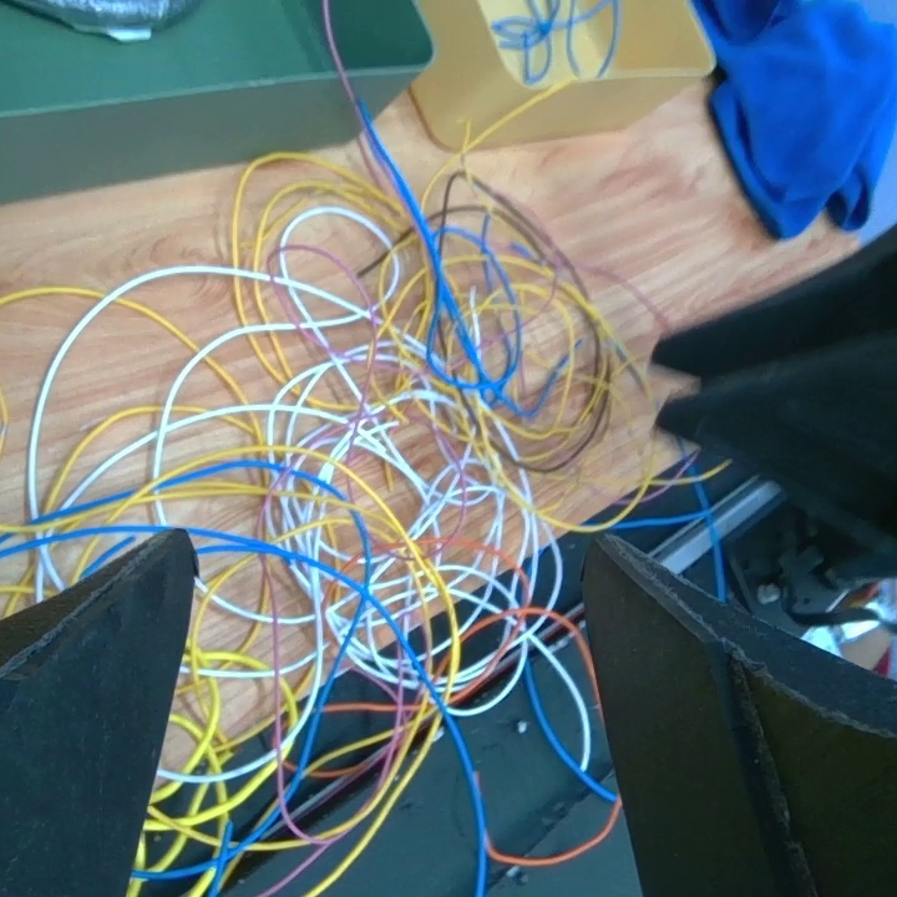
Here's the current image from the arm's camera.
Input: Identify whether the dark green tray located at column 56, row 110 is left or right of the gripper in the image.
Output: Pretty sure it's left.
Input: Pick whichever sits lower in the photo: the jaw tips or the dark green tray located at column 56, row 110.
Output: In the photo, the jaw tips appear lower than the dark green tray located at column 56, row 110.
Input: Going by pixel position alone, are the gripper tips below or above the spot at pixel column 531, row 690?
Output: In the picture, the gripper tips are above the spot at pixel column 531, row 690.
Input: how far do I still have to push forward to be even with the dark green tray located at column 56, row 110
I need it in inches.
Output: It's 5.6 in.
